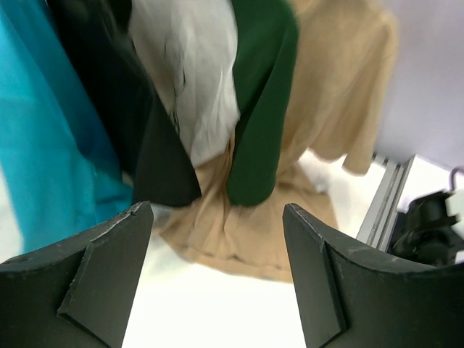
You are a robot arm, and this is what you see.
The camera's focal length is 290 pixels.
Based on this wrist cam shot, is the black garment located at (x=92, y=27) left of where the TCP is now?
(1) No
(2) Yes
2
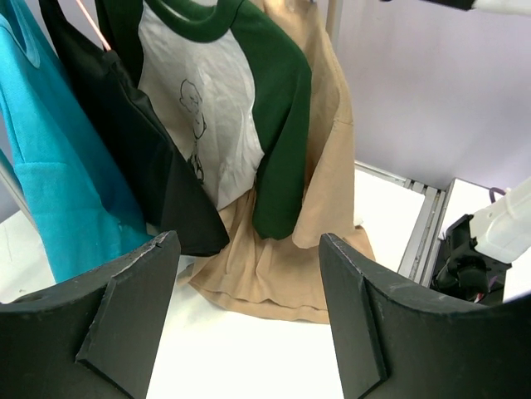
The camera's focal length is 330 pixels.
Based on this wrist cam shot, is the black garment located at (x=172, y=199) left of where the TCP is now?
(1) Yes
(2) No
1
